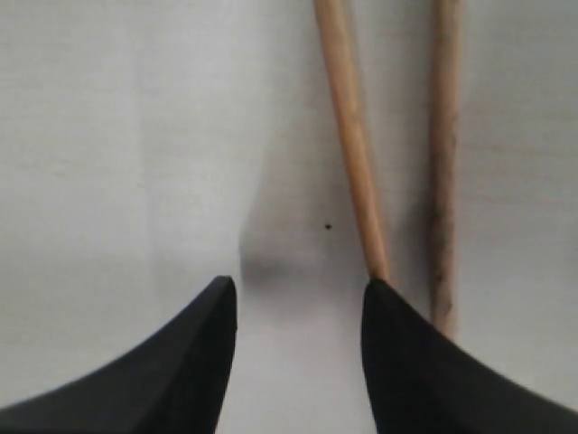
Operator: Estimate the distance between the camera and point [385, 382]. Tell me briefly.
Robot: The scene depth at point [385, 382] is 0.096 m.
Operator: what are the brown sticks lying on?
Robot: a pale, whitish surface
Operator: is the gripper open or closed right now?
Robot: it's open
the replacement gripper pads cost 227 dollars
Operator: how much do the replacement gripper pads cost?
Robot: they cost 227 dollars.
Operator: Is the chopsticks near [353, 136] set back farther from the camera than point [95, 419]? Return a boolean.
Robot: true
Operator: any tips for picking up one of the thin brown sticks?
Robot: grip it gently around the middle
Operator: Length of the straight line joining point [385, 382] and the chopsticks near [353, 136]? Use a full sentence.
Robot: The 3D distance between point [385, 382] and the chopsticks near [353, 136] comes to 0.055 m.
